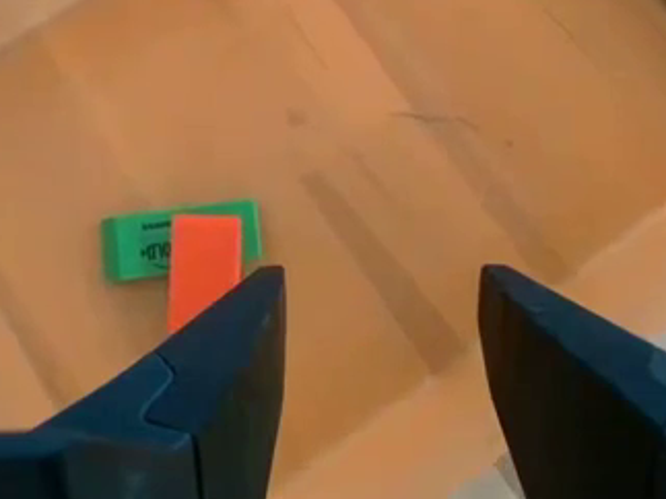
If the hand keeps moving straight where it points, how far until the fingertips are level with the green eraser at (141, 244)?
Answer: Approx. 9 centimetres.
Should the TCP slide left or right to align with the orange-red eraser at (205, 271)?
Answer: Left!
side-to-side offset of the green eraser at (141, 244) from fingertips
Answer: I'd say 7 centimetres to the left.
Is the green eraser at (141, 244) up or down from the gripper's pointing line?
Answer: For pointing at the green eraser at (141, 244), the required vertical shift in the gripper frame is down.
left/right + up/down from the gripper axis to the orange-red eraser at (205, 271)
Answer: The gripper should go 5 centimetres to the left and 4 centimetres down.
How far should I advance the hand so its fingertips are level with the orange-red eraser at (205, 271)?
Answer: 8 centimetres along the approach axis.
